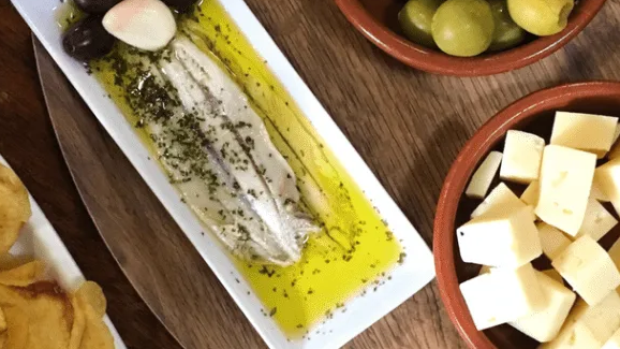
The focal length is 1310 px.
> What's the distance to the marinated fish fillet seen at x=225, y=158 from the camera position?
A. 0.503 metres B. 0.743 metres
A. 0.503 metres
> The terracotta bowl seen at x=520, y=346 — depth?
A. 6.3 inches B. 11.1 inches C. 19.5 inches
C. 19.5 inches
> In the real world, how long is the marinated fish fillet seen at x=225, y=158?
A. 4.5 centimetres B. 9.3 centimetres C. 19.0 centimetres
B. 9.3 centimetres
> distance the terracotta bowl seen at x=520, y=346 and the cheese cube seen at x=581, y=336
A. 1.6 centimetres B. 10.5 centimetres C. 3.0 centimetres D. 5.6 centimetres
C. 3.0 centimetres
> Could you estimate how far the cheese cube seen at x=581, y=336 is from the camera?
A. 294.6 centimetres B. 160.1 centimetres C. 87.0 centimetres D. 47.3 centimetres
D. 47.3 centimetres
